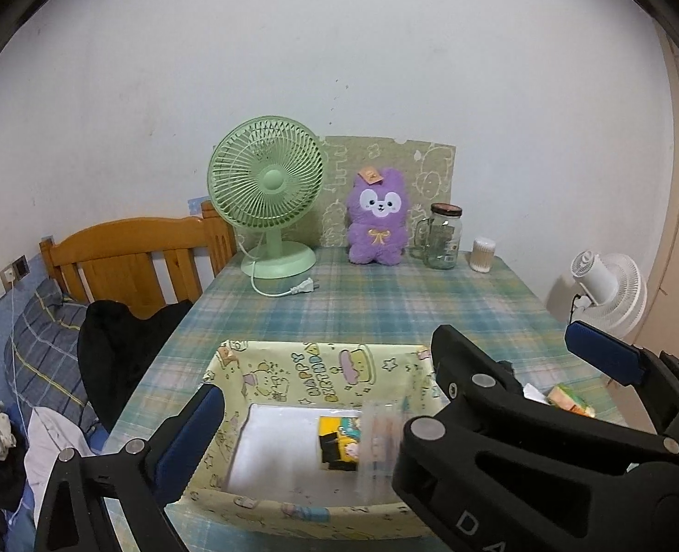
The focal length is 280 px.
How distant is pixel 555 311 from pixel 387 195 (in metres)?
0.749

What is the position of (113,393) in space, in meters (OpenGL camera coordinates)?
(-0.583, -0.279, -0.508)

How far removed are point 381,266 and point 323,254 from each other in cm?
15.0

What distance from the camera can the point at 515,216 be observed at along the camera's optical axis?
2.201 feet

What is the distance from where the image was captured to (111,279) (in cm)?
75.2

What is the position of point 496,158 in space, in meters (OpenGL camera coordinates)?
(0.398, 0.312, -0.606)

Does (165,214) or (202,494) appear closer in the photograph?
(202,494)

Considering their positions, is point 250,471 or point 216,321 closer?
point 250,471

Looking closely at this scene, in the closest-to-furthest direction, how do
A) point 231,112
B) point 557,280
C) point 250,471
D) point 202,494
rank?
point 202,494, point 250,471, point 231,112, point 557,280

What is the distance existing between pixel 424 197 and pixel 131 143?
0.819 meters

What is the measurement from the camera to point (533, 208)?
0.653 metres

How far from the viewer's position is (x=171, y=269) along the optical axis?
2.438ft

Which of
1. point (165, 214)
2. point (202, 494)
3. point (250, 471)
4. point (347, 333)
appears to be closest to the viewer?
point (202, 494)

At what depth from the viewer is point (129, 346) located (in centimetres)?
63.1

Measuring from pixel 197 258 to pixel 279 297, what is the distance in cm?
38.8

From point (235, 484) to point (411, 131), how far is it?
0.717 metres

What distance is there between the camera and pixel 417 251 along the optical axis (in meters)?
0.686

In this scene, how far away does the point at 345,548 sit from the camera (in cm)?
15.1

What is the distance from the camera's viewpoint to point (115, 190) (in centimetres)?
63.7

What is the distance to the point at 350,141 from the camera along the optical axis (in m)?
0.614

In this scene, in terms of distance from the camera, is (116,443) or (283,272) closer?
(116,443)

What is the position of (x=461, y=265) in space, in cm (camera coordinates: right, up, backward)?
(29.4, 2.9, -64.2)

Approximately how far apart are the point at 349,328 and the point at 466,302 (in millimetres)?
235
